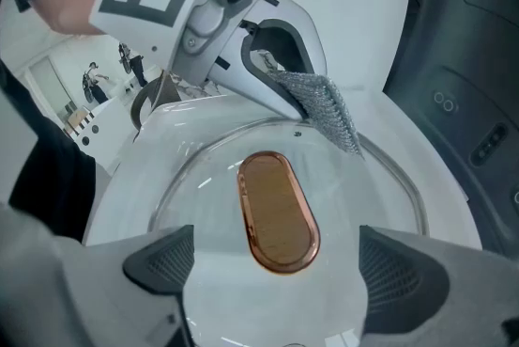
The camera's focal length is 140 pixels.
open gripper how much for the handle in centimeters? Answer in JSON.
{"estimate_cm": 3.5}
Distance of the scrubber from the lens in centimeters? Answer in JSON.
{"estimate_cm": 11.1}
What is the direct line distance between the lid located at (353, 197) and the scrubber located at (329, 112) in centimeters? Answer in JSON.
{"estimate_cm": 10.8}
Give the depth of the lid relative to the camera. Use centimeters. Answer in JSON.
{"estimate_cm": 15.4}
